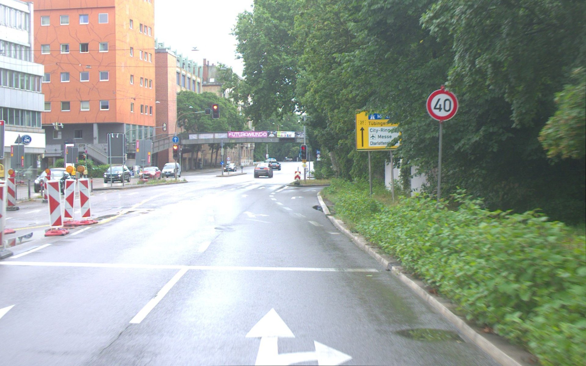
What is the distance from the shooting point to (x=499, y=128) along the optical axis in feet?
78.8

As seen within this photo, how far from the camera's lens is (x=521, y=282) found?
8.72 meters

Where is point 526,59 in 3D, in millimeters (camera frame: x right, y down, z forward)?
(3752, -1894, 16628)

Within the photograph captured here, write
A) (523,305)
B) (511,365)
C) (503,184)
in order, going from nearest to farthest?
1. (511,365)
2. (523,305)
3. (503,184)

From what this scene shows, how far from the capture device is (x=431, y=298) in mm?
12746

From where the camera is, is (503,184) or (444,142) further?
(503,184)

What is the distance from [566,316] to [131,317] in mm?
4785

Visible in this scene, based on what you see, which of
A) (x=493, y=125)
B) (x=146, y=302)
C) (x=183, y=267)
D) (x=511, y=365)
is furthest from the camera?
(x=493, y=125)

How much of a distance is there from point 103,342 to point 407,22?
1665 centimetres

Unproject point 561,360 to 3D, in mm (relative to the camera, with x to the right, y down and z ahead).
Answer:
(1846, 1229, 7143)

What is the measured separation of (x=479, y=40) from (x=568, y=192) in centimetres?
981

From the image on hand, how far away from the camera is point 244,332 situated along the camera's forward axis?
10.1 meters

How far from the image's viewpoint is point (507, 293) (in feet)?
30.7

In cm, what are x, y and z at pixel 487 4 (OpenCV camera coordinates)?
(283, -251, 1507)

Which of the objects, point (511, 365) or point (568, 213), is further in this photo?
point (568, 213)

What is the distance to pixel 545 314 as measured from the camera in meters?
8.81

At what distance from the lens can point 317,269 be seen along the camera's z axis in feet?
55.5

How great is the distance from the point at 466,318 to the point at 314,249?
10689 mm

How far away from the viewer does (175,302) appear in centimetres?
1228

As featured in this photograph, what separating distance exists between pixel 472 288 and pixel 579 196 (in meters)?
16.8

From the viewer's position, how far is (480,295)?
31.0 feet

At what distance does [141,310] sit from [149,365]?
10.7ft

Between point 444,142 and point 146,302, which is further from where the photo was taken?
point 444,142
